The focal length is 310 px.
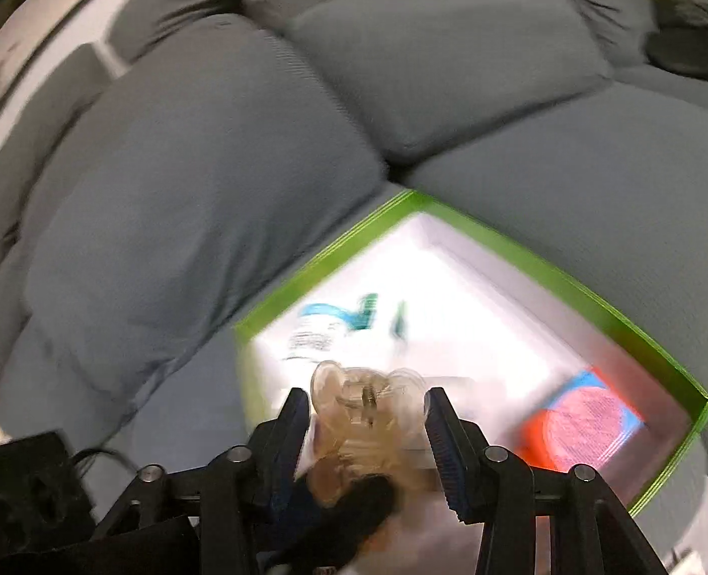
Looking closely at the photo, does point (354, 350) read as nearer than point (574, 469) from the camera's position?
No

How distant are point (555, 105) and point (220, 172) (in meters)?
0.564

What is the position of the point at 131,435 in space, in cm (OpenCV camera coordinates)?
(-41.6, 25.8, 40.8)

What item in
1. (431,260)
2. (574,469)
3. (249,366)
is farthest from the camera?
(431,260)

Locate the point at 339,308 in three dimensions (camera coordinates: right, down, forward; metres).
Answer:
(-0.011, 0.017, 0.247)

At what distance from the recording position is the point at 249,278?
1.361 feet

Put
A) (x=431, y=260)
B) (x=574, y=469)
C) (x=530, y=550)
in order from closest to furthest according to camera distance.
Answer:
1. (x=530, y=550)
2. (x=574, y=469)
3. (x=431, y=260)

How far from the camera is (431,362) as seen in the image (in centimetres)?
20.9

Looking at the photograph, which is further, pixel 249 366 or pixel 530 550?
pixel 249 366

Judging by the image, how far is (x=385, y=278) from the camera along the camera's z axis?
28.3 cm

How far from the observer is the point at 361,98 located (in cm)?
38.6

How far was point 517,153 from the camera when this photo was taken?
35.0cm

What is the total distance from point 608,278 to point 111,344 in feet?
2.084

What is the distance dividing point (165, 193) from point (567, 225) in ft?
1.505

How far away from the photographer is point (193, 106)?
318 millimetres

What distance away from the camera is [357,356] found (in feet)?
0.716

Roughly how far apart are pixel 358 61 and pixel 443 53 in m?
0.130

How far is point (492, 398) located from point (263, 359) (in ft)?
0.582

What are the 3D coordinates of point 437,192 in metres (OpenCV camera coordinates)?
(0.106, -0.125, 0.378)

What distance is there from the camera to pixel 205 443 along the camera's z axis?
0.291 meters

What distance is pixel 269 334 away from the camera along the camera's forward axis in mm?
268

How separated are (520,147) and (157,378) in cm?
67.9
